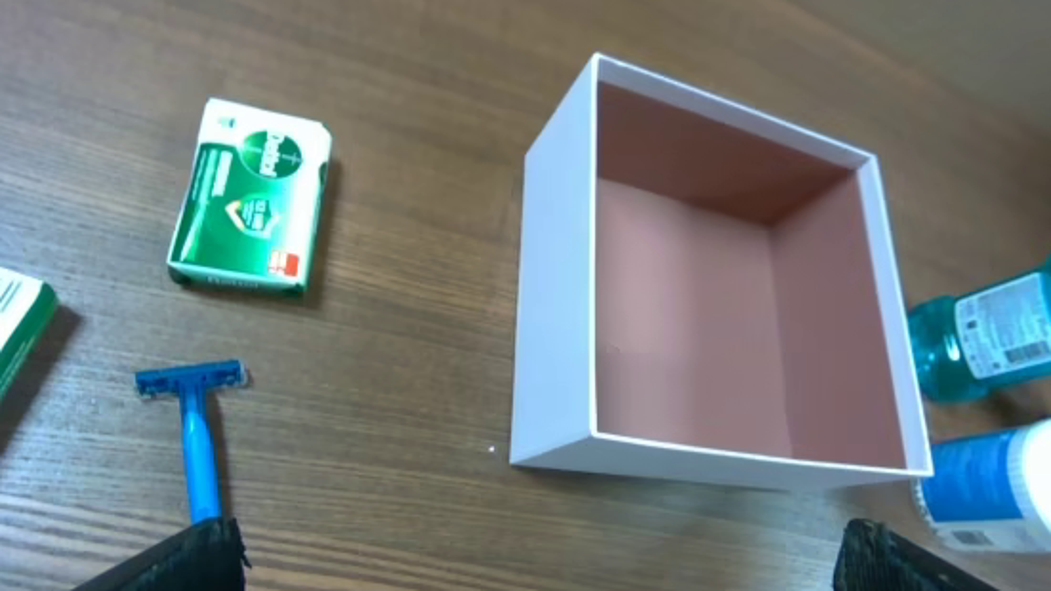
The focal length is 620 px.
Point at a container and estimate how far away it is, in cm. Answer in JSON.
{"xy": [1023, 492], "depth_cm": 35.4}
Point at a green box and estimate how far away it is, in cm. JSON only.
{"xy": [250, 206], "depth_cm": 27.7}
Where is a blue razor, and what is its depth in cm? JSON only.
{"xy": [187, 380], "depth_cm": 25.8}
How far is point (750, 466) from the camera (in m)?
0.285
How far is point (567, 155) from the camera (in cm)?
31.0
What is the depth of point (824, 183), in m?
0.389
